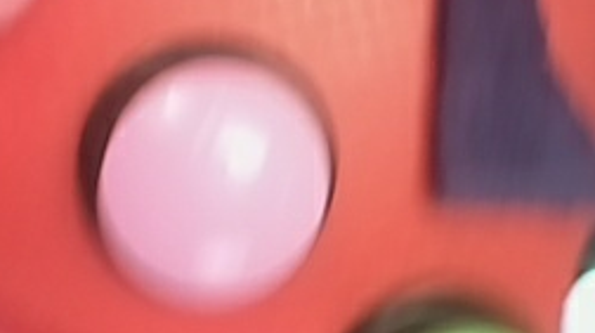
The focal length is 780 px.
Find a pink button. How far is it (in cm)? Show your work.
Location: (216, 183)
Opposite edges: (175, 300), (254, 62)
Size in the image = sqrt((254 - 175)^2 + (300 - 62)^2) = 251 px
Actual size ≈ 7.7 cm
Depth = focal length * actual size / size in the image = 780 * 7.7 / 251 = 23.9 cm
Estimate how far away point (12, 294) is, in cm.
25.4
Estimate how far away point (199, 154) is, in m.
0.237
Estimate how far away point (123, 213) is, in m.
0.234
